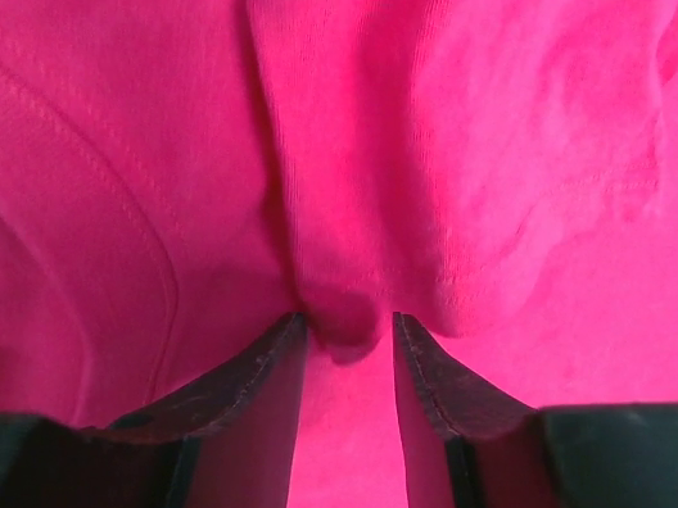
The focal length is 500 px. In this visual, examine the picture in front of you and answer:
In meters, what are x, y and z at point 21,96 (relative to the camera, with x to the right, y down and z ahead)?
(-0.059, -0.029, 0.097)

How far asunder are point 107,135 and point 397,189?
6.7cm

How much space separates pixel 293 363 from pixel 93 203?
62mm

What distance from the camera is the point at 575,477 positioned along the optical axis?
0.106ft

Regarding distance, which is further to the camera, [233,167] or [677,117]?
[677,117]

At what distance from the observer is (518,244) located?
14.8cm

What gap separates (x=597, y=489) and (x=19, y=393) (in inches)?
5.18

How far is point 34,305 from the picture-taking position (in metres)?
0.116

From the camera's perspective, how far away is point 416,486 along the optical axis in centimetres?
10.0

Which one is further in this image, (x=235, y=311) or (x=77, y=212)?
(x=235, y=311)

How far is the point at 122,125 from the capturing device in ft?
0.350

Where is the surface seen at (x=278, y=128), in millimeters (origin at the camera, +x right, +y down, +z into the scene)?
(-14, -29, 118)

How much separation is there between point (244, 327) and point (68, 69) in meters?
0.074

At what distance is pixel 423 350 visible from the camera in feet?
0.354

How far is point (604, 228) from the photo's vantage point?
19.2cm

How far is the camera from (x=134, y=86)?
0.104m

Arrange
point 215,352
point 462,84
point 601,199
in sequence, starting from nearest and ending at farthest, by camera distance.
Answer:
point 462,84 < point 215,352 < point 601,199

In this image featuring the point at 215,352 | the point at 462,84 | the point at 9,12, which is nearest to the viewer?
the point at 9,12

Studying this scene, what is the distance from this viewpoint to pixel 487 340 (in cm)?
18.9

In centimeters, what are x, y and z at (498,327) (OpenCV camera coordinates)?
(6.1, 2.8, 18.9)

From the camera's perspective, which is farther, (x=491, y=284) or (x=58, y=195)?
(x=491, y=284)

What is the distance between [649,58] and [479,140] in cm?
8.3

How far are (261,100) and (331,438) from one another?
0.116m
